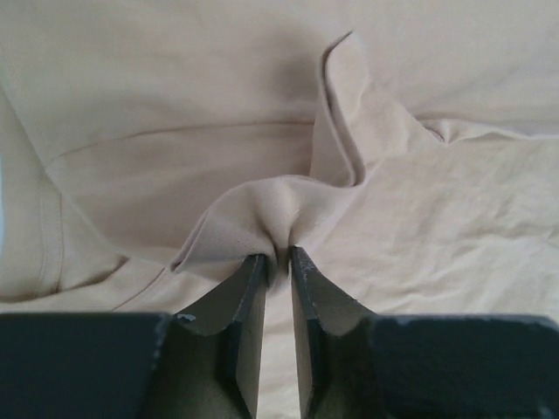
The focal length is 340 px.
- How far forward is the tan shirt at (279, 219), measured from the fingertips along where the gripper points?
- 0.6cm
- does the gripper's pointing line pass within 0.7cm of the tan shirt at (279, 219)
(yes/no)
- no
